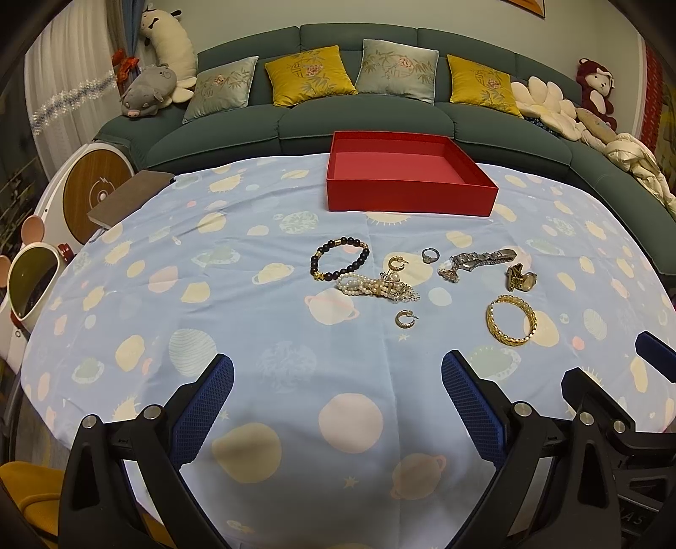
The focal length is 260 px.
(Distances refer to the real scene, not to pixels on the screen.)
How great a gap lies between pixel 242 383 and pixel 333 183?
251mm

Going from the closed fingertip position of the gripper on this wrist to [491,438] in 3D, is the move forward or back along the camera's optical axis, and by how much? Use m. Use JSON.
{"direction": "back", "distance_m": 0.069}

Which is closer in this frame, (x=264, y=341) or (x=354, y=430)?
(x=354, y=430)

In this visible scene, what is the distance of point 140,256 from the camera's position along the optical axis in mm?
315

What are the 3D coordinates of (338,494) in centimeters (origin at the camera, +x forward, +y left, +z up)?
(13.5, 0.1, -14.2)

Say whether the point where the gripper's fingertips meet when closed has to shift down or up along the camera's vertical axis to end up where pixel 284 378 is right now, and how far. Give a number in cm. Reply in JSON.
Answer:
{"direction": "down", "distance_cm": 4.1}

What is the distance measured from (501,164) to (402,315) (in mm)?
1083

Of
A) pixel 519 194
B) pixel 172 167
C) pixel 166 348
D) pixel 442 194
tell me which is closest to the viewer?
pixel 166 348

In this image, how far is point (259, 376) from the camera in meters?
0.198

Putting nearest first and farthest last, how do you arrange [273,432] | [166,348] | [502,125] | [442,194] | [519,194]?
[273,432] → [166,348] → [442,194] → [519,194] → [502,125]

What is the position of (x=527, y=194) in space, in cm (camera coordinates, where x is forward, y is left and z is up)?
(39.3, -36.7, 17.5)

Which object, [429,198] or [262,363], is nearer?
[262,363]

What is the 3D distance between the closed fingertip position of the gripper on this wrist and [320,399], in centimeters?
7.7

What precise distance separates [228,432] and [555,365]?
0.971ft

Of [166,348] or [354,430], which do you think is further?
[166,348]

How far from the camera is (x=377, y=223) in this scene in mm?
323

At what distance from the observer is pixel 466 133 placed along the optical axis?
84.1cm

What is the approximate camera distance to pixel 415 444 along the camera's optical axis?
15.6 centimetres

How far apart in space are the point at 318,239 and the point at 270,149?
841 millimetres

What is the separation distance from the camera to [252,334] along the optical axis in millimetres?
225

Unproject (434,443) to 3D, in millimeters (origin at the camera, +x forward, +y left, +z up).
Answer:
(155, -69, -115)

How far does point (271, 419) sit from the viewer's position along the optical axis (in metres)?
0.173

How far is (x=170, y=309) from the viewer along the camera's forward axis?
246 millimetres

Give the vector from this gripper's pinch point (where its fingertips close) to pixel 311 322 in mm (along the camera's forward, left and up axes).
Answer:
(102, 25, 1)

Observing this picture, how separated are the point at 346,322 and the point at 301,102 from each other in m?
1.242

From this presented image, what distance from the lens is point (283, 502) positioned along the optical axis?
0.426 feet

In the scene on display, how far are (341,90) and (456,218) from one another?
1.142 metres
